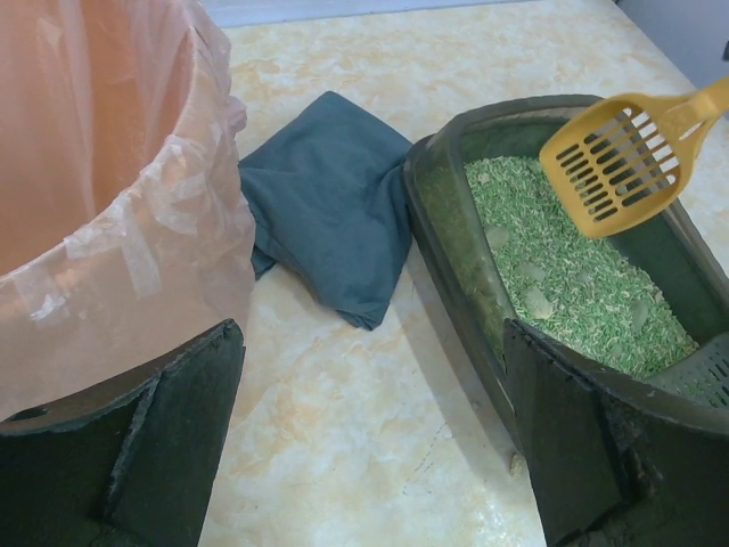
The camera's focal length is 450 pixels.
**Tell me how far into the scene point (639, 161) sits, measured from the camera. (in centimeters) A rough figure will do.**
36

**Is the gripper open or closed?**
It is open.

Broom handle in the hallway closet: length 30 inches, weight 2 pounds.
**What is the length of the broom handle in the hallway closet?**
The broom handle is 30 inches long.

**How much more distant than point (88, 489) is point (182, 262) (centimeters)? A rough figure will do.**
10

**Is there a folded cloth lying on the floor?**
Yes, there is.

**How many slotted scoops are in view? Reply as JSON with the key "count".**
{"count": 1}

